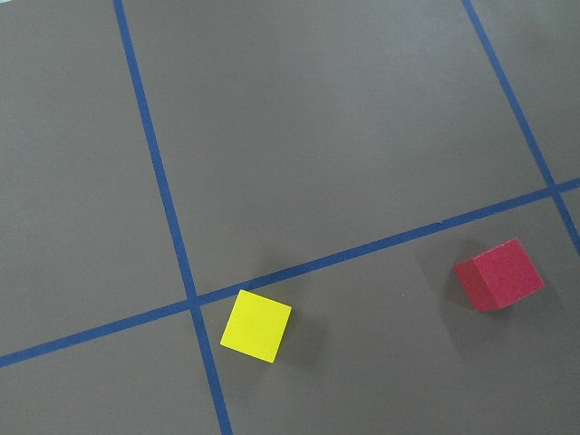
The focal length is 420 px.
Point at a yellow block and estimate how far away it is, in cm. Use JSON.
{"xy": [258, 319], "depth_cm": 37.9}
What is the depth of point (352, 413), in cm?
40.9
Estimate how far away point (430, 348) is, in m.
0.424
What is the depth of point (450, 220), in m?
0.453
